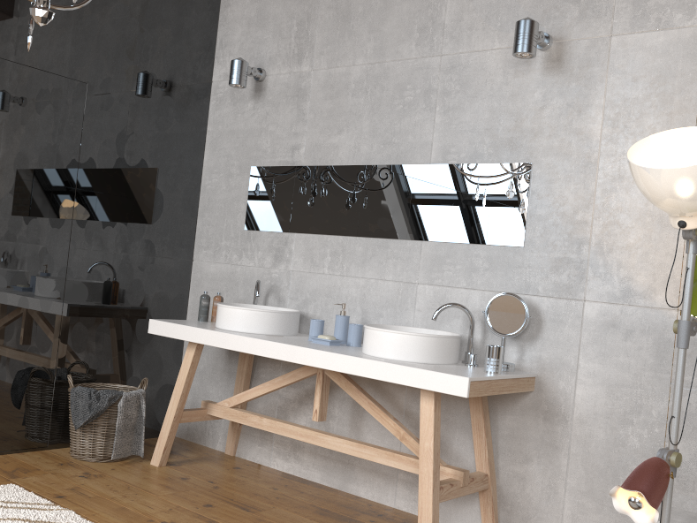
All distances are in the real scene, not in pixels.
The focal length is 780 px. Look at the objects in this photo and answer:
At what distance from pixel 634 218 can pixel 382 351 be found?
1.18m

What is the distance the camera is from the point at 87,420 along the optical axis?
4.04 metres

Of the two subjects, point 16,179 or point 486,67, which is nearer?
point 486,67

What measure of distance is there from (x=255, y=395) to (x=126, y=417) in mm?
688

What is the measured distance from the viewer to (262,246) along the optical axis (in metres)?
4.55

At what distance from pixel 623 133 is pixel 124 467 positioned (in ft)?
9.60

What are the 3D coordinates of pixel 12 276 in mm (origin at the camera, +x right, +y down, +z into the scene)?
(-1720, 80, 4090)

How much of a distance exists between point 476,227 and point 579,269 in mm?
546

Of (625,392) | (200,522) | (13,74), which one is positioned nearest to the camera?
(625,392)

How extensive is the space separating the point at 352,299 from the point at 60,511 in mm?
1682

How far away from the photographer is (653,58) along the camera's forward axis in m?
3.17

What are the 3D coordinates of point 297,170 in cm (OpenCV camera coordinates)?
(-29, -51, 442)

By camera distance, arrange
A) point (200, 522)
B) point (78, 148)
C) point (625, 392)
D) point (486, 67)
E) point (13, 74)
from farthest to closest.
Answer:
point (78, 148)
point (13, 74)
point (486, 67)
point (200, 522)
point (625, 392)

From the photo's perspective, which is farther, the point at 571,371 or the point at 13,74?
the point at 13,74

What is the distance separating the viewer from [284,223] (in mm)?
4449

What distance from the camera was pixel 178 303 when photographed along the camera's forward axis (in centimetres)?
489

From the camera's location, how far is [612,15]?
330 centimetres

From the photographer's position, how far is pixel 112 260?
4.52m

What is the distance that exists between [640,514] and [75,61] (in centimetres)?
363

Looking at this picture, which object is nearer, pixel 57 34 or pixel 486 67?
pixel 486 67

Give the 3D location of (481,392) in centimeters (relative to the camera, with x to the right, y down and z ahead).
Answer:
(52, 51, 304)

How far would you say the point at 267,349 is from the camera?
3.66 meters

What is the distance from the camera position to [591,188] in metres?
3.29
